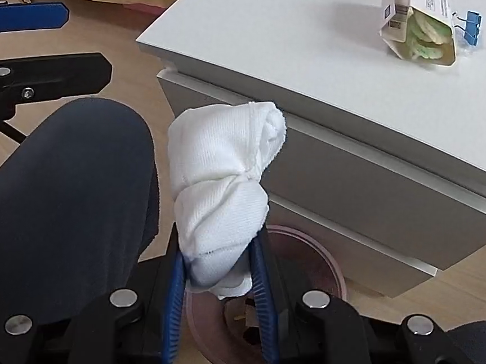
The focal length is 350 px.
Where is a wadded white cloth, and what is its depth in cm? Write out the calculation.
Position in the image: (220, 145)
Edge pixels: (174, 199), (267, 199)
Span in pixels = 267 - 174 = 93 px
Actual span ≈ 3.1 cm
Depth = focal length * actual span / span in pixels = 350 * 3.1 / 93 = 11.7 cm
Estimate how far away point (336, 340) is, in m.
0.06
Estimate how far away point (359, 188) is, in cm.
28.0
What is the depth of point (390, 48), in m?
0.23
